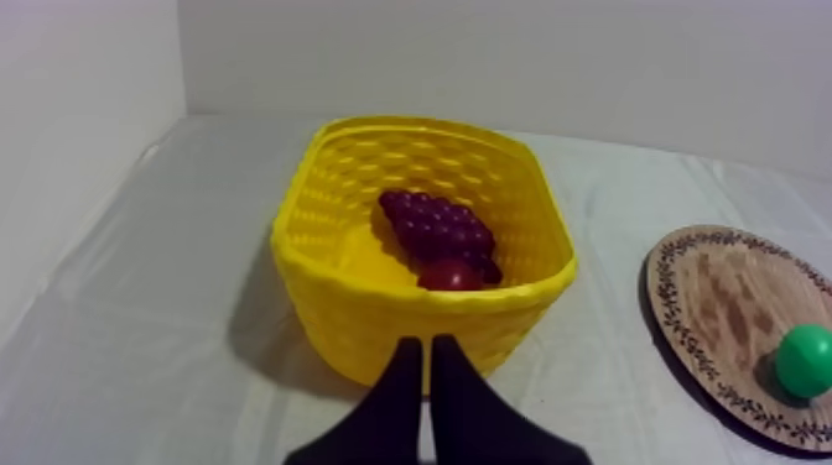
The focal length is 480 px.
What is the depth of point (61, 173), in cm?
40.1
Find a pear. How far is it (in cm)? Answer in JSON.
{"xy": [807, 360], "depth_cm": 29.4}
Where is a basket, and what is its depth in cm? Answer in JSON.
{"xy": [372, 328], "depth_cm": 26.0}
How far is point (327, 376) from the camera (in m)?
0.330
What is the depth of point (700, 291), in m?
0.429
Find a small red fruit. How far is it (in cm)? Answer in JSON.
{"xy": [451, 276], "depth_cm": 35.6}
